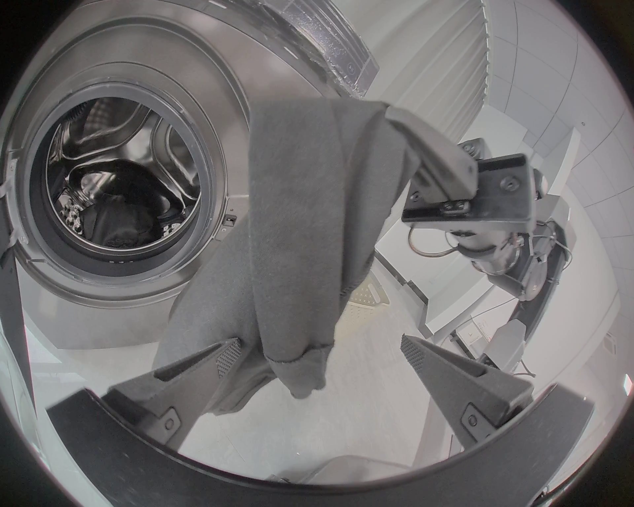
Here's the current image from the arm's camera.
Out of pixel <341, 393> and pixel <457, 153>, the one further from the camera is pixel <341, 393>.
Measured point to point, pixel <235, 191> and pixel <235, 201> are 1.8 centimeters apart.
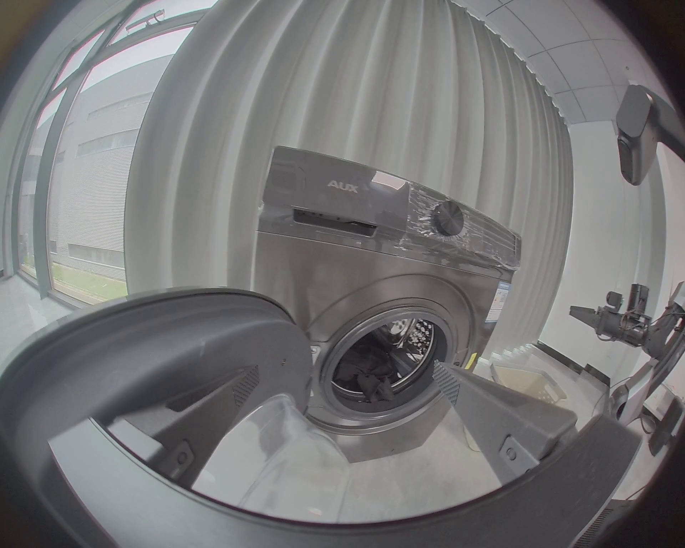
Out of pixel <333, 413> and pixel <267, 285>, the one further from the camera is pixel <333, 413>.
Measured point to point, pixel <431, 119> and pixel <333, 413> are 116.2 centimeters apart.
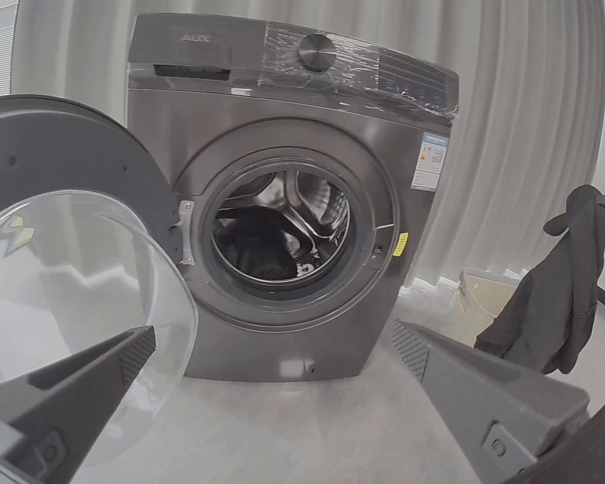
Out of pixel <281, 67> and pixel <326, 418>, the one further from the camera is pixel <326, 418>.
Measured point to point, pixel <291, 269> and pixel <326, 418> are 41.9 centimeters apart.
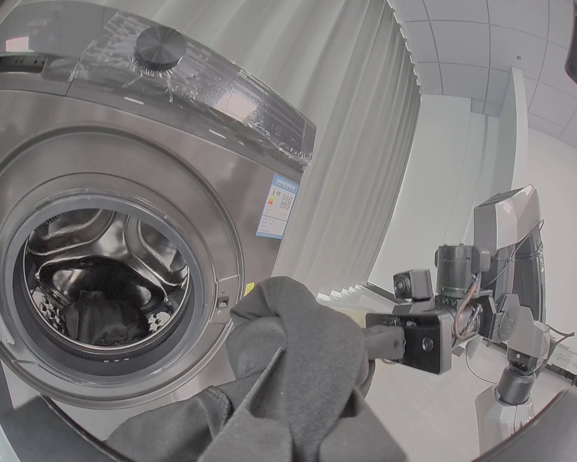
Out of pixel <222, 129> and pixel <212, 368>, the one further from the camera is pixel <212, 368>.
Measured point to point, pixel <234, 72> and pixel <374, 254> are 229.9 centimeters apart.
